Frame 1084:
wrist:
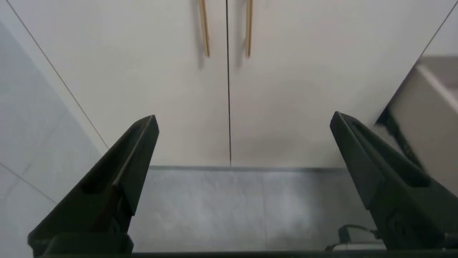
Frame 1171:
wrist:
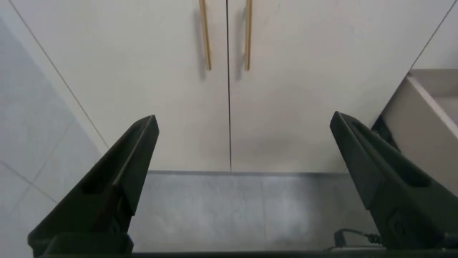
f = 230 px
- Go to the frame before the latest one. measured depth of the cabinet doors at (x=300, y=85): 53.7 cm
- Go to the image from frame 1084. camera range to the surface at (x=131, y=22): 42.5 cm
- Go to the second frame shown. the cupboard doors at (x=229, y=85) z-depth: 54.0 cm
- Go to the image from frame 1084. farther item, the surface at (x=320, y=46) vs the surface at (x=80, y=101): The surface at (x=80, y=101)
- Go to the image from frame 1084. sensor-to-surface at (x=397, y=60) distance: 48.9 cm
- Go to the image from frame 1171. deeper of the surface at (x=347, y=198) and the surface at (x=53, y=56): The surface at (x=347, y=198)
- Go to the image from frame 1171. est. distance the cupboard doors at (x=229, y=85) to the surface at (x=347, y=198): 63.8 cm
